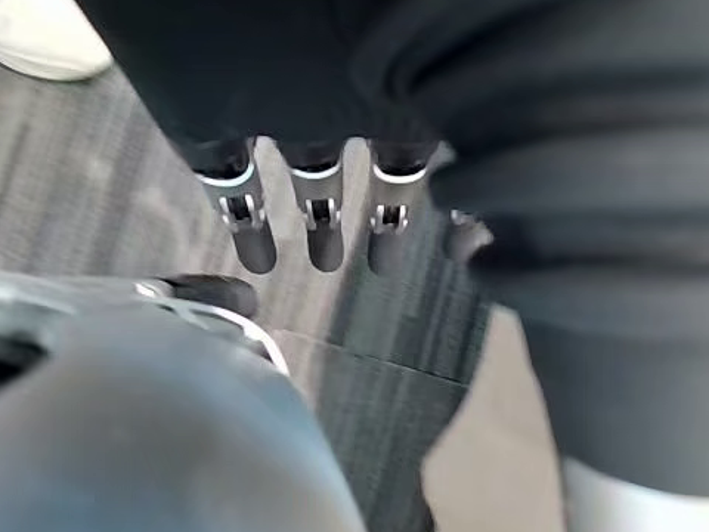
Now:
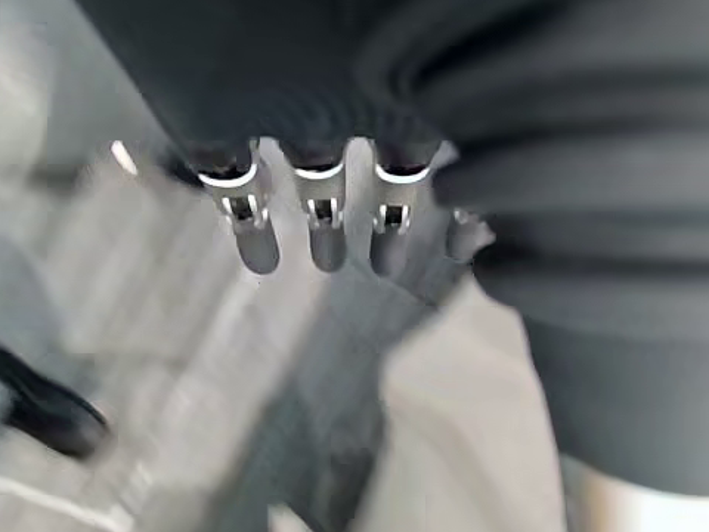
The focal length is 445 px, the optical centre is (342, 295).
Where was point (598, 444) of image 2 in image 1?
on the gripper
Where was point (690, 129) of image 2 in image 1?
on the gripper
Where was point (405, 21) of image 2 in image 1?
on the gripper
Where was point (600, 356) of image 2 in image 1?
on the gripper
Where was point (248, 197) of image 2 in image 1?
on the gripper
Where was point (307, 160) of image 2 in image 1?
on the gripper
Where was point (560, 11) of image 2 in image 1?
on the gripper
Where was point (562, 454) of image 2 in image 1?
on the gripper
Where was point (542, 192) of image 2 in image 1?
on the gripper
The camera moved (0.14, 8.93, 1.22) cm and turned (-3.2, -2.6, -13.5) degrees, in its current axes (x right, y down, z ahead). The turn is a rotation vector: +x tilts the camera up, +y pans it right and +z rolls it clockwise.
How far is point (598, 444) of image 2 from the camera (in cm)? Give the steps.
Match in image 1: it moves with the camera, so can't triangulate
Depth by eye ~ 8.1 cm
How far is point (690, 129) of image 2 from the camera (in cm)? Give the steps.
Match in image 1: it moves with the camera, so can't triangulate
Depth by eye ~ 5.0 cm
